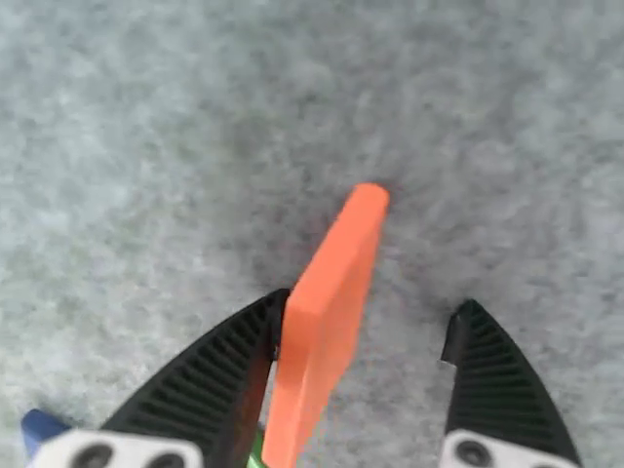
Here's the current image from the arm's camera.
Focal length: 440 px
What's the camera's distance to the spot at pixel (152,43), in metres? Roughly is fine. 0.10
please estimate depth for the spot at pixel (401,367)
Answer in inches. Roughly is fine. 5
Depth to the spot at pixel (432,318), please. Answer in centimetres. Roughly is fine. 12
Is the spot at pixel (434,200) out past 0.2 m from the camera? no
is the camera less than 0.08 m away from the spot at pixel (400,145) no
